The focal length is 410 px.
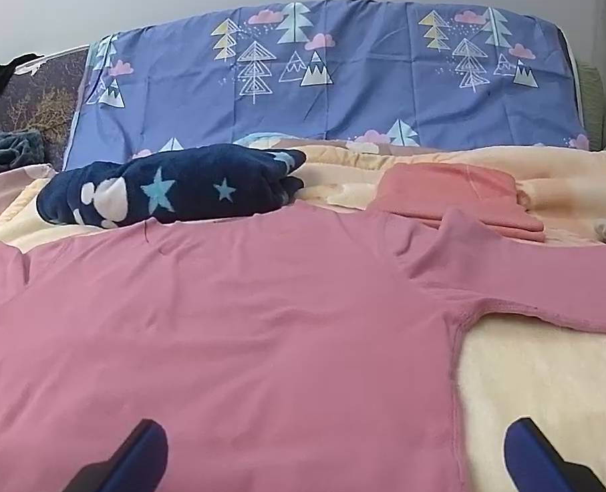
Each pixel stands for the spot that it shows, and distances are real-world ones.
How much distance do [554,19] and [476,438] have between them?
1.534 metres

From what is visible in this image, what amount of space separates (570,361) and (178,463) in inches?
9.62

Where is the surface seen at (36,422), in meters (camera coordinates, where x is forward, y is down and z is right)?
(0.205, 0.104, -0.174)

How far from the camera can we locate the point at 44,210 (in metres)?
0.542

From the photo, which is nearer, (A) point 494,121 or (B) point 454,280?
(B) point 454,280

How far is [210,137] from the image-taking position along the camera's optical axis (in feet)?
3.500

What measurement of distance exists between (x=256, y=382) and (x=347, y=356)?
0.058 meters

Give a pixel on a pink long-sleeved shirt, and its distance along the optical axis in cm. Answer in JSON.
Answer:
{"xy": [213, 335], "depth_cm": 27.5}

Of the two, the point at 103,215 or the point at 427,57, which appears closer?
the point at 103,215

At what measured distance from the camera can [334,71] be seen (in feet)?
3.442

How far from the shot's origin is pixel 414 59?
3.414 feet

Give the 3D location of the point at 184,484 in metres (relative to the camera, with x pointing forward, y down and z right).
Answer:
(0.172, 0.115, -0.061)

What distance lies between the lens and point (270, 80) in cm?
105.9

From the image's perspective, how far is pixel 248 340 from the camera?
0.884 feet

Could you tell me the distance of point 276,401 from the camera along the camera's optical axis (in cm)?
21.9

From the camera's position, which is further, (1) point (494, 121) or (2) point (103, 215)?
(1) point (494, 121)

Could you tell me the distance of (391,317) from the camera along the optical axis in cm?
27.0

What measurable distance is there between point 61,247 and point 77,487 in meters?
0.419
